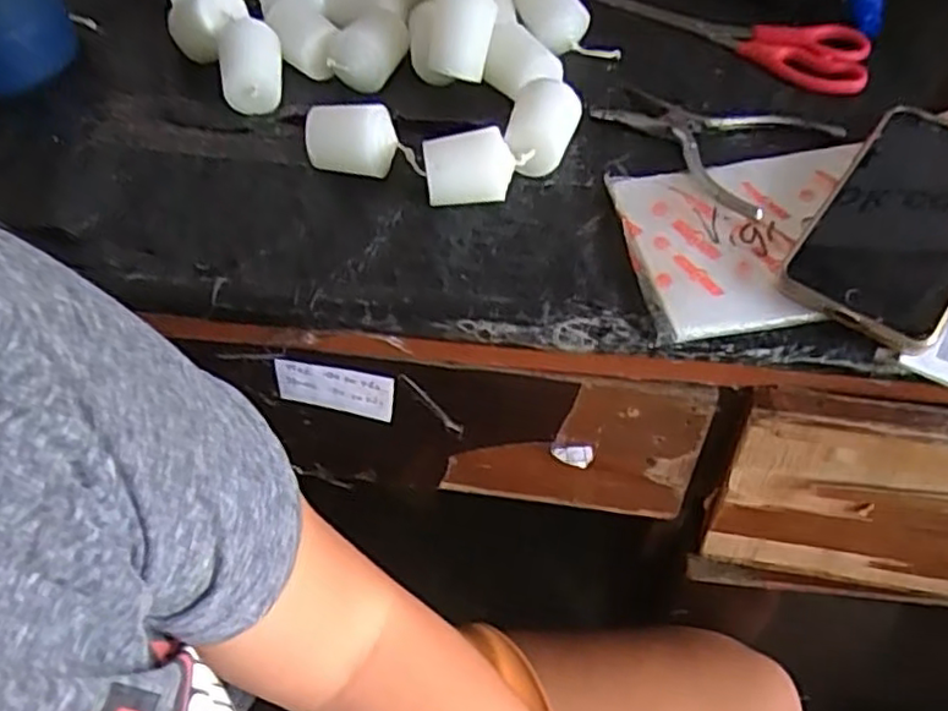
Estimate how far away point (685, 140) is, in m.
0.45
